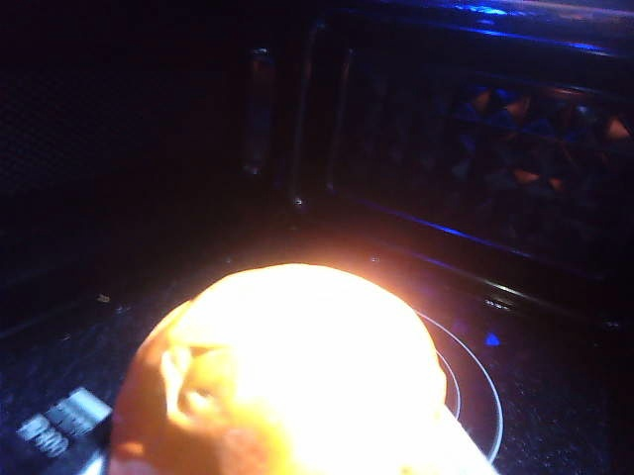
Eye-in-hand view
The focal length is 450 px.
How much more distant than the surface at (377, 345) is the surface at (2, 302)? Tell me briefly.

0.138 metres.

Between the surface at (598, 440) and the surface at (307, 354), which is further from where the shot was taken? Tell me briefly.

The surface at (598, 440) is the farther one.

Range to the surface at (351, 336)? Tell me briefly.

About 0.089 metres from the camera.

